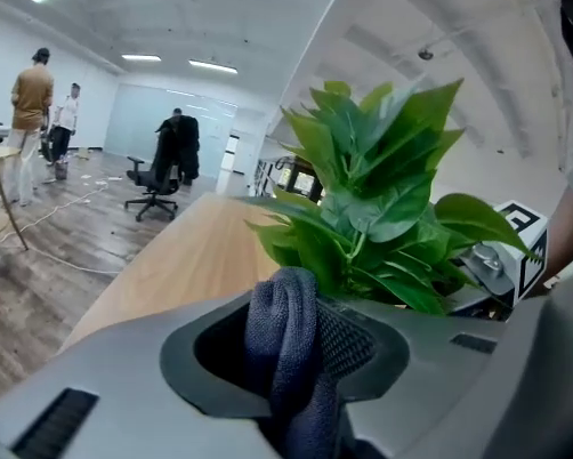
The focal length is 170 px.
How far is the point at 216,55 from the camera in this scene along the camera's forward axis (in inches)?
113.97

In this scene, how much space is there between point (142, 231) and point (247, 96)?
4.564m

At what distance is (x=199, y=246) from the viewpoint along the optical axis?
1.052ft

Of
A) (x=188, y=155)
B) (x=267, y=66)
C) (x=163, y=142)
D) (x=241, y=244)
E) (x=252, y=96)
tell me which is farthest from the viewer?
(x=252, y=96)

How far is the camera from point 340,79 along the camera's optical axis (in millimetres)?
3176

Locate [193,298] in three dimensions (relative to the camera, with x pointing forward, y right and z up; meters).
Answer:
(0.208, -0.122, -0.095)

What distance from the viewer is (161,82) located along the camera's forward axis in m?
3.036

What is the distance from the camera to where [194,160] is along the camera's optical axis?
1.632 meters

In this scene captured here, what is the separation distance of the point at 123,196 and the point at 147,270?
2610 millimetres

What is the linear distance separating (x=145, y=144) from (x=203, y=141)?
1659 mm

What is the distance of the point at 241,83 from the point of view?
3.646 m

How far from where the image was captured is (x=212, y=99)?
3761mm

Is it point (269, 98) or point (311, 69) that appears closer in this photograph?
point (311, 69)

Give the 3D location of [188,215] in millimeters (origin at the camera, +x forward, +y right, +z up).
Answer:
(425, -263, 34)

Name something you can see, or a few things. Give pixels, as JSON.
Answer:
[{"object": "grey cloth", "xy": [293, 362]}]

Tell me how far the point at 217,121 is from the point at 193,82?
52.21 inches

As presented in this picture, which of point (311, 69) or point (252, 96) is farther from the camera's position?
point (252, 96)

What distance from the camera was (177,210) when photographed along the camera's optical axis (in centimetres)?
205.9
